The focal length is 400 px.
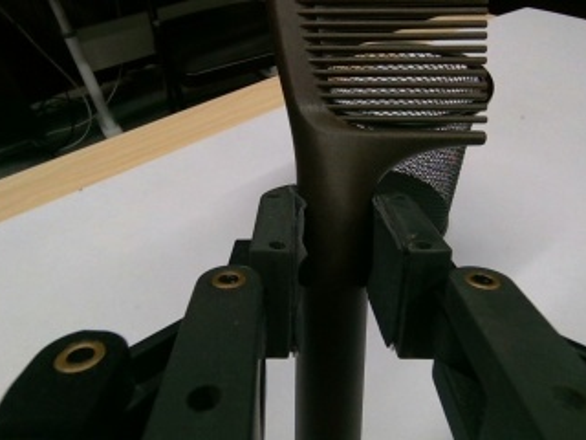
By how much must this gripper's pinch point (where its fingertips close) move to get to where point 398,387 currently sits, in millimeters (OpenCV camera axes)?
(36, 78, 75)

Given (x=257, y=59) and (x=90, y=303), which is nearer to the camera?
(x=90, y=303)

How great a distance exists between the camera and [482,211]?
264mm

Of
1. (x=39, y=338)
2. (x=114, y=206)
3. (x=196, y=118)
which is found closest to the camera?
(x=39, y=338)

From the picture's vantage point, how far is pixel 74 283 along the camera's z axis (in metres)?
0.25

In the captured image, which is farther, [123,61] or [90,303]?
[123,61]

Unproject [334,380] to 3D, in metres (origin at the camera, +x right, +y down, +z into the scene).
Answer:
(0.010, 0.038, 0.094)

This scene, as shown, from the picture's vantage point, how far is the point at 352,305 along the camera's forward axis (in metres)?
0.10

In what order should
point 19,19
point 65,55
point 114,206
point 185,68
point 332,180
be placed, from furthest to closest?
point 65,55, point 19,19, point 185,68, point 114,206, point 332,180

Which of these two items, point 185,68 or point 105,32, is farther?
point 105,32

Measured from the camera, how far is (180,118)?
42.4cm

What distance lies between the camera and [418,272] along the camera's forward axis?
7.1 cm

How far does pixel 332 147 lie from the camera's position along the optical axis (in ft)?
0.27

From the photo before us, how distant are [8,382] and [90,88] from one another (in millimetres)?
1496

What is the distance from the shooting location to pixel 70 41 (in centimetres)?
133.3

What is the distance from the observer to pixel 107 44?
4.638 feet

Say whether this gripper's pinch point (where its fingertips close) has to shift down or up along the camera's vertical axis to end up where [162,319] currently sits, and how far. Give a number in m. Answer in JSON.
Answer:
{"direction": "down", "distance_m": 0.054}

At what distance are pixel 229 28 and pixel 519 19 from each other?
86.9 centimetres

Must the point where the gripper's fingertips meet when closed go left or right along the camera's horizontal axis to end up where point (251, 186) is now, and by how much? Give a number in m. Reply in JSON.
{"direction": "left", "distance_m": 0.044}

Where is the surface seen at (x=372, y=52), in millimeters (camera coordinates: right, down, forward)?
(16, -34, 81)

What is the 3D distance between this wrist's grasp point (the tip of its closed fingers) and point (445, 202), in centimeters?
13.7

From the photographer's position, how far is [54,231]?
0.28m

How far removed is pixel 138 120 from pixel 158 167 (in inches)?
58.40

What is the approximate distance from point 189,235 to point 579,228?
0.834 feet

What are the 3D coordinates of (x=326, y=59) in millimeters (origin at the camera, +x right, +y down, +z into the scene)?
(7, -33, 81)

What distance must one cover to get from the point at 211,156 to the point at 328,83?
0.863 feet

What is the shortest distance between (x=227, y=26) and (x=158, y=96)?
75.5cm
